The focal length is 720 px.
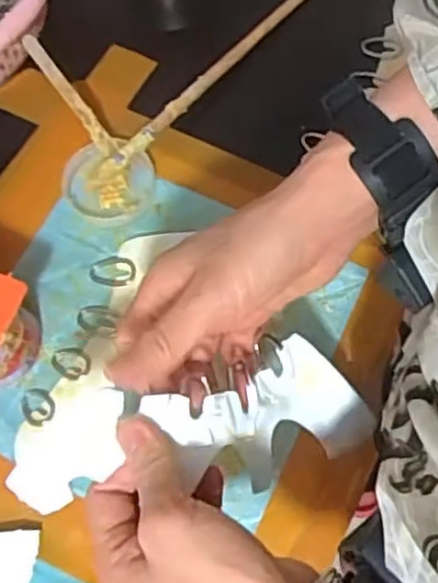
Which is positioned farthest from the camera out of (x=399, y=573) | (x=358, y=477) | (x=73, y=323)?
(x=73, y=323)

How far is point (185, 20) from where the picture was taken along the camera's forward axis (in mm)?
593

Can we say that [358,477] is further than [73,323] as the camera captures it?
No

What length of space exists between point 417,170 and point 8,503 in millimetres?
329

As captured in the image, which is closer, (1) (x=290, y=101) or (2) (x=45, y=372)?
(2) (x=45, y=372)

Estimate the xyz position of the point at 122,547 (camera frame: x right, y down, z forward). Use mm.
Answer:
(-40, 110, 324)

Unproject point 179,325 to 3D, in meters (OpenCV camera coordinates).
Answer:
(-0.017, 0.015, 0.331)

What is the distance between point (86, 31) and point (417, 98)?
338mm

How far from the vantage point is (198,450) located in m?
0.355

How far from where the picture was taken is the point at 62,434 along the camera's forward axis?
0.487 m

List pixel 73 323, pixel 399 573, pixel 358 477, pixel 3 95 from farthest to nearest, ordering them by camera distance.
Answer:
pixel 3 95, pixel 73 323, pixel 358 477, pixel 399 573

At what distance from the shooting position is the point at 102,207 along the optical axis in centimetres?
53.6

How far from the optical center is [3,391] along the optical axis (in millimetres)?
503

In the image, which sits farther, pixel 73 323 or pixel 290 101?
pixel 290 101

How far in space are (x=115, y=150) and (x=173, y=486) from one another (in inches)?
11.61

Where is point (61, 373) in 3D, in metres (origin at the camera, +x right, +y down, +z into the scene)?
(-0.104, 0.054, 0.502)

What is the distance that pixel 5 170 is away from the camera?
556 millimetres

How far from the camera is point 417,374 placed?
0.321 m

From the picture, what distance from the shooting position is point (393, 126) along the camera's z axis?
1.067 feet

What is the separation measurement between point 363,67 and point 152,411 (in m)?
0.360

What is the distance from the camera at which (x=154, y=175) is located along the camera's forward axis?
0.538 metres

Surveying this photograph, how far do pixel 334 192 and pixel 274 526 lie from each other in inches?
8.96

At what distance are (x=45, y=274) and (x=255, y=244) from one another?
0.786 ft
